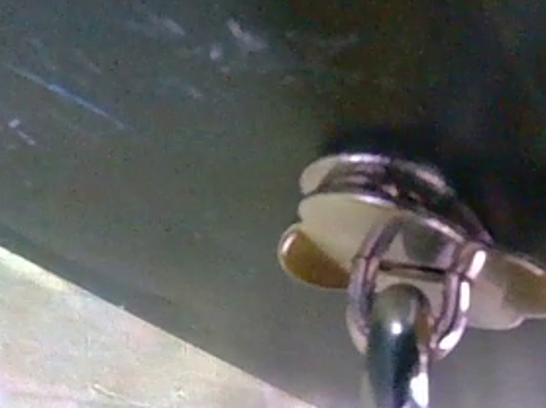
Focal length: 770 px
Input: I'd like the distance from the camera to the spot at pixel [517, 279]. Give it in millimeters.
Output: 66 mm.
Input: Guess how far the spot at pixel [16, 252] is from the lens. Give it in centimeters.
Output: Close to 9.5 cm.
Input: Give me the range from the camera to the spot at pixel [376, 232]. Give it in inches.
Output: Depth: 2.5 in.
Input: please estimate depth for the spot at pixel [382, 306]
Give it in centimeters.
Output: 6.5 cm or so.
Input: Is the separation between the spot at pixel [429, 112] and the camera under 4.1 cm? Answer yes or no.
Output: No.
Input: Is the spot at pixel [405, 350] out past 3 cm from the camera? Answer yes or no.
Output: Yes.
